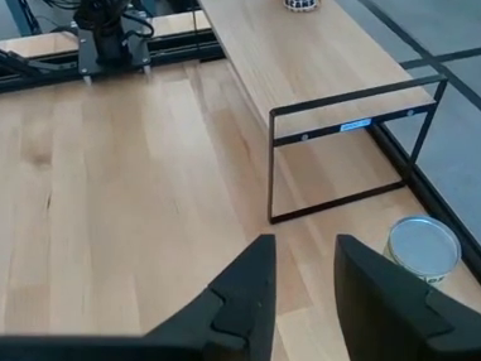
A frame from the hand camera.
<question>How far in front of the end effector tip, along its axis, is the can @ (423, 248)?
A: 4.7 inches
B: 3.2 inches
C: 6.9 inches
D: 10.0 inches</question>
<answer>D</answer>
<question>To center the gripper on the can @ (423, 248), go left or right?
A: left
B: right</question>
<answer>B</answer>
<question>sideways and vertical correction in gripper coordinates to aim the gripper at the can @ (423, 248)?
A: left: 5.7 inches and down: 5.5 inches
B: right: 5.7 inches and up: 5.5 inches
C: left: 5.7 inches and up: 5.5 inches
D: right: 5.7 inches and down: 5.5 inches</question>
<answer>D</answer>
